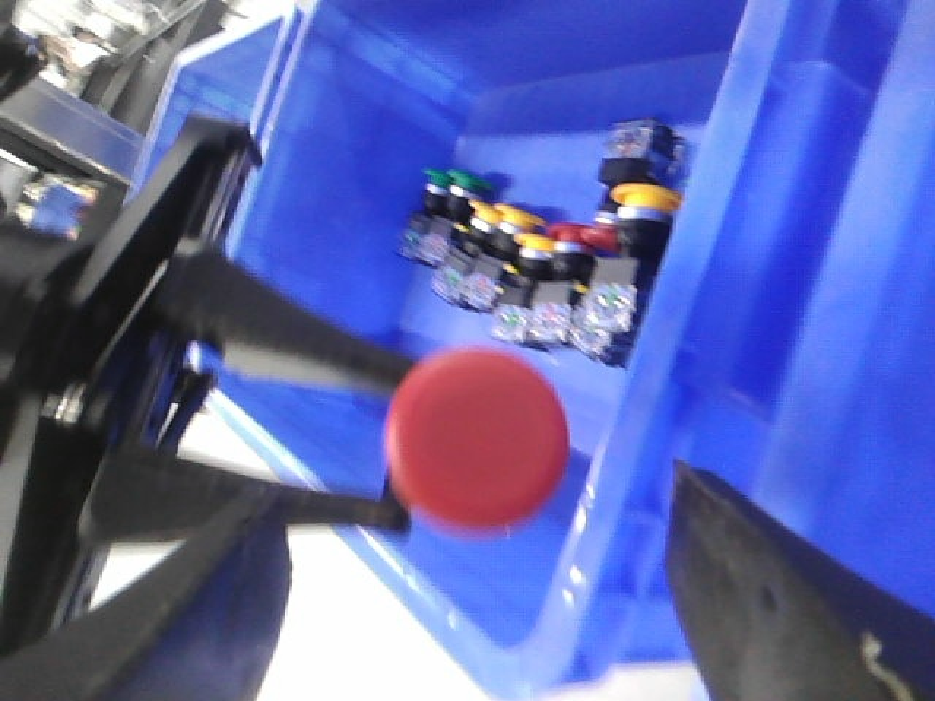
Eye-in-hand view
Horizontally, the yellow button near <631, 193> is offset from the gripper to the right.
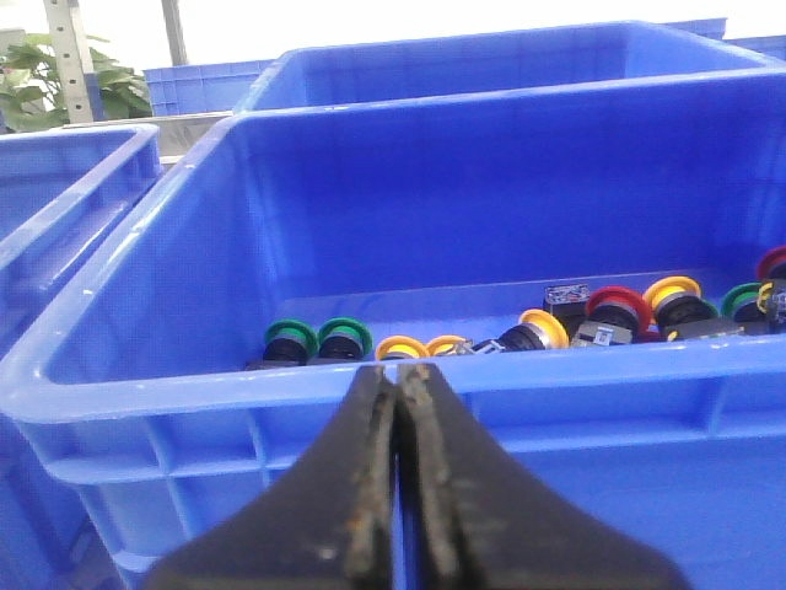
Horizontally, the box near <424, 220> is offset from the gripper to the right.
